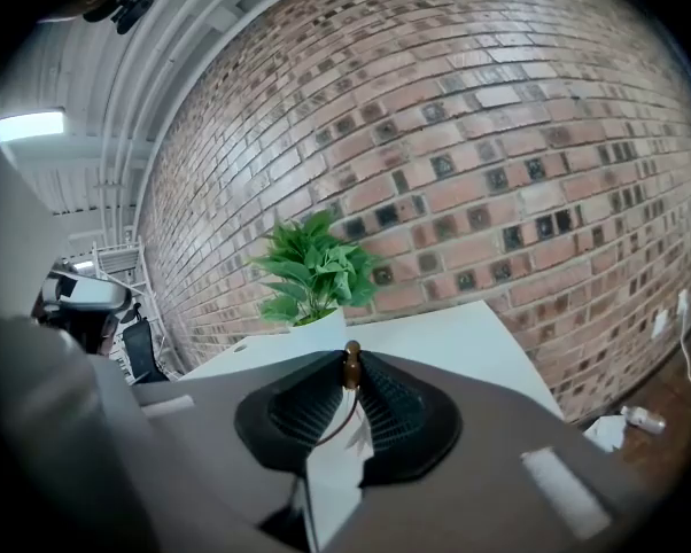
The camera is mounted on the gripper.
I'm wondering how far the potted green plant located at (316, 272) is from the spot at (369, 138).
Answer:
31.8 cm
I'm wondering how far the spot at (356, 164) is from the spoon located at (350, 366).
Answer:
39.3 cm
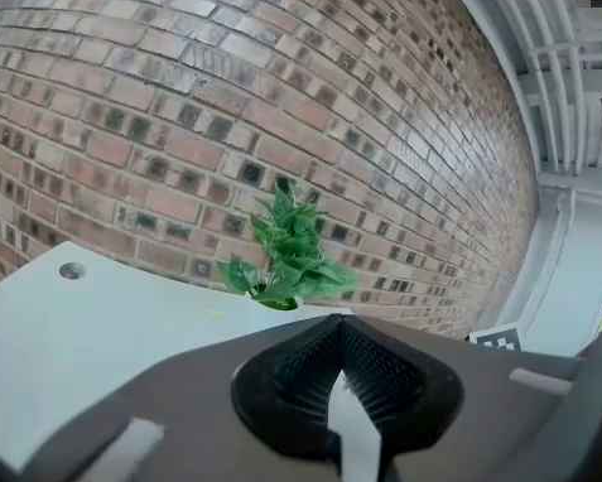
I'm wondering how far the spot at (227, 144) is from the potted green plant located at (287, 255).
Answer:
26.5 cm
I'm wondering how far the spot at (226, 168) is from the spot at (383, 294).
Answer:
64.0 cm
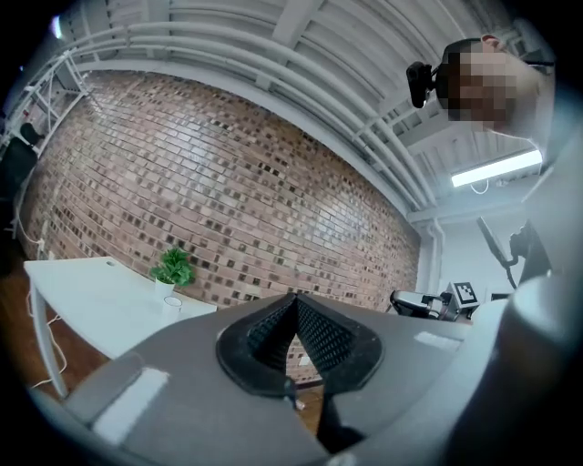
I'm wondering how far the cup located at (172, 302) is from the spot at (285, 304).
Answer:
65.0 cm
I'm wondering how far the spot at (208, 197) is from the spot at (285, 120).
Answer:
102.0 cm
